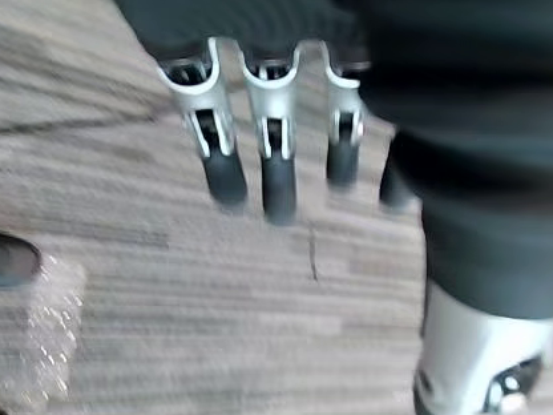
Camera-to-spot at pixel [245, 394] range? Tell me briefly. It's 0.641 metres away.
The spot at pixel [371, 262] vs the spot at pixel [204, 345]: how much deeper into the scene is the first? Tell me briefly. by 0.154 metres
How far away does the spot at pixel [97, 409] sit from the point where this was shot? Tell me briefly. Depth: 0.554 metres.
How far from the spot at pixel [245, 394] is the spot at pixel [523, 317]? Tell me briefly. About 0.643 metres, straight-line.
